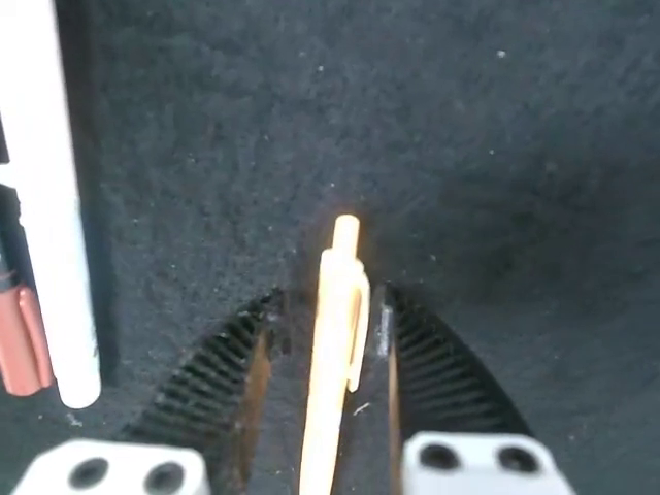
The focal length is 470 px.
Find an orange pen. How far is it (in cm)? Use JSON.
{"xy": [336, 350], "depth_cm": 12.5}
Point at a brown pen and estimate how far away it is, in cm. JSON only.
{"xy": [17, 341], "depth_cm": 13.0}
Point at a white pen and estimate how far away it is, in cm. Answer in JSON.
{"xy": [56, 206], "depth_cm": 10.8}
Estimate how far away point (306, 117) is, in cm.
10.3
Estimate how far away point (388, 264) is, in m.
0.121
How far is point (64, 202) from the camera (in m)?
0.109
